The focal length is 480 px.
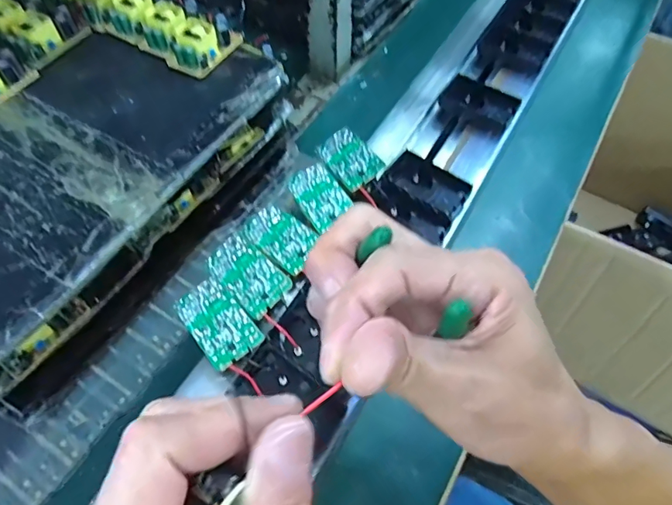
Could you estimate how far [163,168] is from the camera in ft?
1.141

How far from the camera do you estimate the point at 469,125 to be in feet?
1.541

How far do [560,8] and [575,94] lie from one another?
4.17 inches

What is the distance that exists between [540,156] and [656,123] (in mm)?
454

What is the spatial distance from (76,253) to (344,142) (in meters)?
0.227

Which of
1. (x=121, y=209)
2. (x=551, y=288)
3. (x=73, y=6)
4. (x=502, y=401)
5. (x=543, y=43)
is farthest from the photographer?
(x=551, y=288)

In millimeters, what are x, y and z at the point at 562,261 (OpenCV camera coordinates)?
(261, 10, 549)

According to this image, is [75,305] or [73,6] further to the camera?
[73,6]

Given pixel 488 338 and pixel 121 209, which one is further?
pixel 121 209

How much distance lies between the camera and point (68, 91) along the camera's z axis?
393 millimetres

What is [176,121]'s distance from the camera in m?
0.370

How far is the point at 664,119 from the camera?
80.9cm

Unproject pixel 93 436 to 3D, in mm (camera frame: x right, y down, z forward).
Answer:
(-188, 142, 369)

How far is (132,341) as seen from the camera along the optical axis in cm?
40.5

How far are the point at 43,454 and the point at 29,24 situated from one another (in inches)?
13.74

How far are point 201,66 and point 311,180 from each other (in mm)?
133

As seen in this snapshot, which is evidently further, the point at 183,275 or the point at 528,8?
the point at 528,8

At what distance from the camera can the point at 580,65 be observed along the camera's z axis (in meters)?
0.623

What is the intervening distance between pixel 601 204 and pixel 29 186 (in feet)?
3.097

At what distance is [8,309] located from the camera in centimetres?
28.9

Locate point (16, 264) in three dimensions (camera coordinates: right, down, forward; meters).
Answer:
(-0.207, 0.008, 0.308)

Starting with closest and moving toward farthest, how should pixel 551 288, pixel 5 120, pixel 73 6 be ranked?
pixel 5 120
pixel 73 6
pixel 551 288

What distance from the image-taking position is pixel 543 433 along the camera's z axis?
7.06 inches
